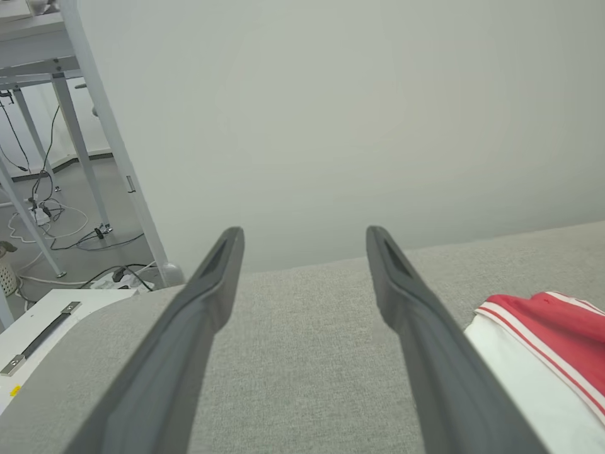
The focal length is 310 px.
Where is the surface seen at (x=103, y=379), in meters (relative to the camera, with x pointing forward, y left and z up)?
(0.301, 0.201, -0.155)

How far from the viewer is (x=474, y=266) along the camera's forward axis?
39.0 centimetres

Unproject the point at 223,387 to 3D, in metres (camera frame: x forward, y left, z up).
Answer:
(0.277, 0.072, -0.145)

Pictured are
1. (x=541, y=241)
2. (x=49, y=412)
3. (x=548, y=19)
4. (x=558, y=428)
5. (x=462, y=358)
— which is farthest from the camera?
(x=548, y=19)

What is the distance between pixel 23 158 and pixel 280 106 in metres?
2.646

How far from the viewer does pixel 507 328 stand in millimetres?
288

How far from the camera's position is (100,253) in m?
1.304

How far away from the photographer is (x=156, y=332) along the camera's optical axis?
0.067 metres

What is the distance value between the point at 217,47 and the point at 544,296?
1.813 ft

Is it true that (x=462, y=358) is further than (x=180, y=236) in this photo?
No

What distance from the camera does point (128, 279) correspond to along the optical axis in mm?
1028

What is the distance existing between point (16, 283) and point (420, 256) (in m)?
1.452

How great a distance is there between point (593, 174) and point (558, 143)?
0.121m

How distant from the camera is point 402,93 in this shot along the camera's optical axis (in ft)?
1.740

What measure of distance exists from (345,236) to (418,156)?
21.9cm

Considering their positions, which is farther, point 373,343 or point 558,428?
point 373,343

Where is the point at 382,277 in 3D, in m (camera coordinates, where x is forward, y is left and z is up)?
(0.090, -0.023, -0.014)

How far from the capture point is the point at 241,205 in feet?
2.060

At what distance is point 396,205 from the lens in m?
0.639

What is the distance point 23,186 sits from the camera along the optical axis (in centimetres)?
207.5

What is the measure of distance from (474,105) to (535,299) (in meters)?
0.380

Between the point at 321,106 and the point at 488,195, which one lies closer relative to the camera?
the point at 321,106

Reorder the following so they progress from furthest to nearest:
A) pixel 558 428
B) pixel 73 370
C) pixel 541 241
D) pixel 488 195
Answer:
pixel 488 195
pixel 541 241
pixel 73 370
pixel 558 428
